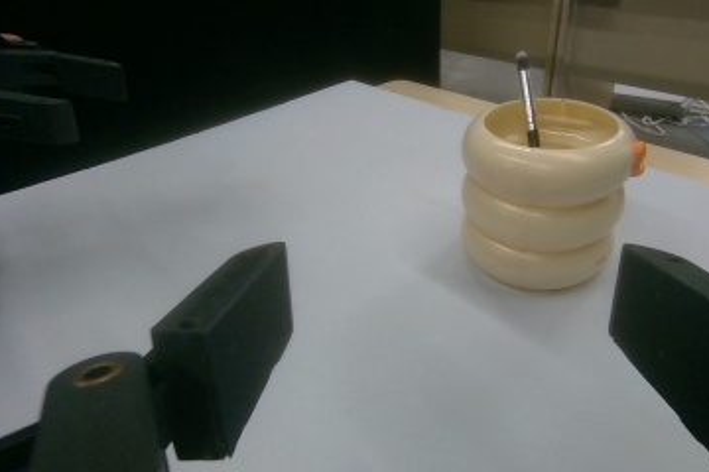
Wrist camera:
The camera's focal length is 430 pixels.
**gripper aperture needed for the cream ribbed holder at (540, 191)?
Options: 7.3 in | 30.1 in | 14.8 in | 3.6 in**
3.6 in

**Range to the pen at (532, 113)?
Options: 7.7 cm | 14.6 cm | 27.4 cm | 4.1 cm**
27.4 cm

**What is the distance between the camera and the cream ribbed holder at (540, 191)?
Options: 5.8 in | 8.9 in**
8.9 in

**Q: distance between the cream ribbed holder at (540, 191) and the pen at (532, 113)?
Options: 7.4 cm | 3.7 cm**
7.4 cm

